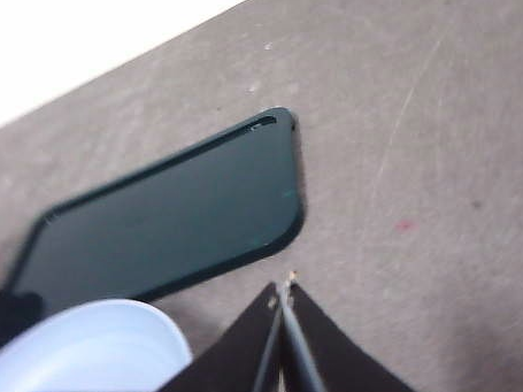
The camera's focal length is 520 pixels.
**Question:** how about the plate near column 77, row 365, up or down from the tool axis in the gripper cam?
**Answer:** It's down.

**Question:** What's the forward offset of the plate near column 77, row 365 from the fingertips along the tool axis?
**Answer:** 5.8 in in the pointing direction.

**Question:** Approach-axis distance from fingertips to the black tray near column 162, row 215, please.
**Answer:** I'd say 9.9 in.

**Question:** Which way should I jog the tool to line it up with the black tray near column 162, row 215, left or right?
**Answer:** Left!

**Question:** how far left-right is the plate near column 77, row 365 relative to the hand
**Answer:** 4.8 in to the left, roughly.

